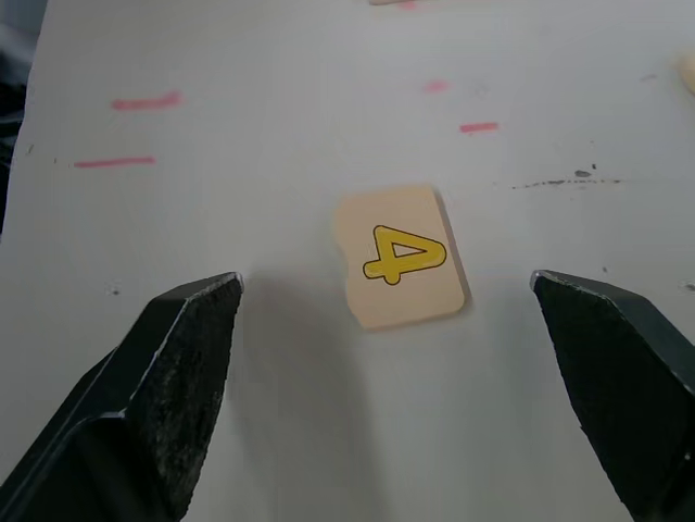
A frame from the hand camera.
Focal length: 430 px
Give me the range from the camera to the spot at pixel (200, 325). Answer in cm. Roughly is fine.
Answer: 8 centimeters
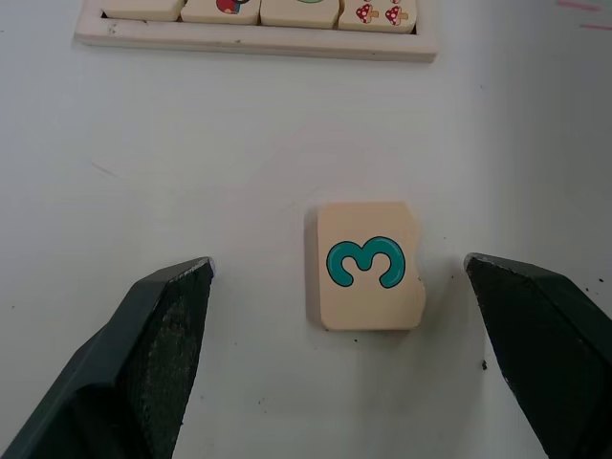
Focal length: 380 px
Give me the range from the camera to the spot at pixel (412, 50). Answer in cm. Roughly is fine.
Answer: 13 centimeters
